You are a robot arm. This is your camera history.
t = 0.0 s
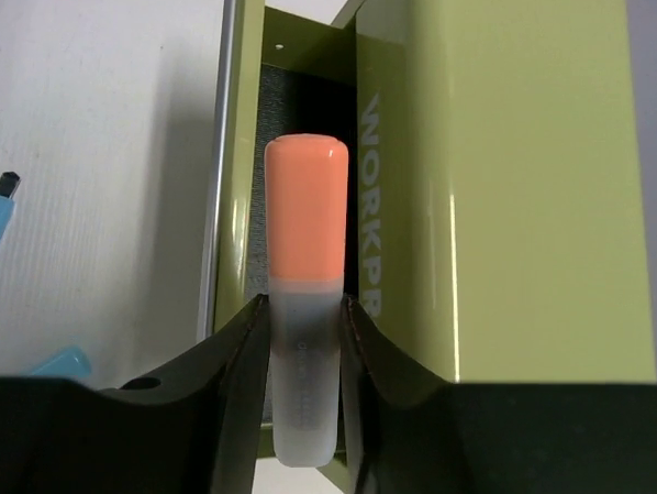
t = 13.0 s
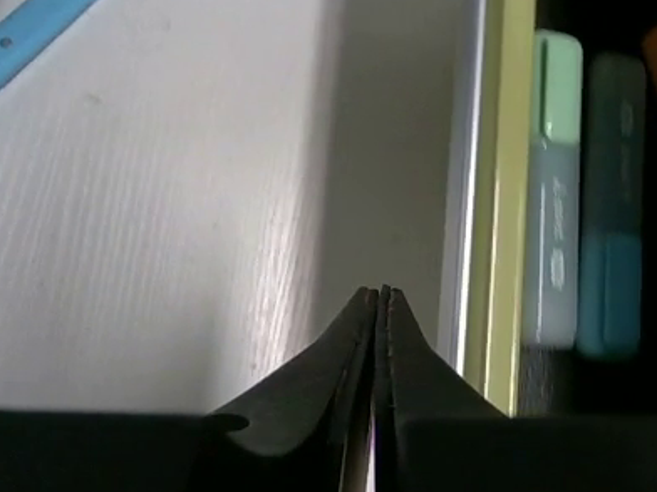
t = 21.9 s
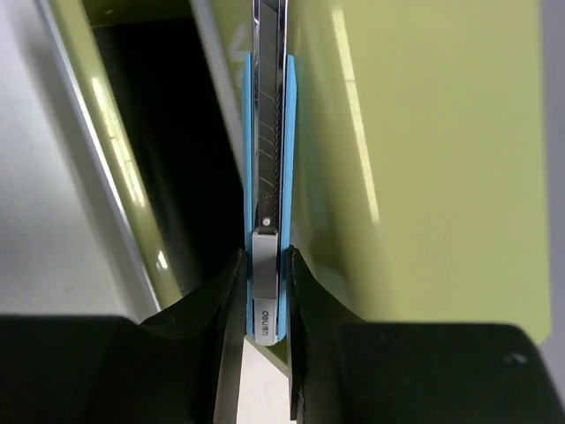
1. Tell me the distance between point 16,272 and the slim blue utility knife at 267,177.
214 millimeters
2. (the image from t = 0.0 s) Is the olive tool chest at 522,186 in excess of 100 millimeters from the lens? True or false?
true
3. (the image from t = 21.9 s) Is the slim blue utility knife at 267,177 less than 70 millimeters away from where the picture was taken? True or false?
false
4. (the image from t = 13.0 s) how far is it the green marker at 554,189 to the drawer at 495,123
58 millimeters
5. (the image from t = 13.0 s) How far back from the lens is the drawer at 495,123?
183 millimeters
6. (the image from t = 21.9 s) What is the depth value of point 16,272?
235 millimeters
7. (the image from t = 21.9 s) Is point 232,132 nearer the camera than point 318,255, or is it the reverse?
point 318,255
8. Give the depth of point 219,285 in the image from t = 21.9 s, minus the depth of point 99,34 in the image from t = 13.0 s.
-208 millimeters
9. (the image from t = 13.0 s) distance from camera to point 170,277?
298 millimeters
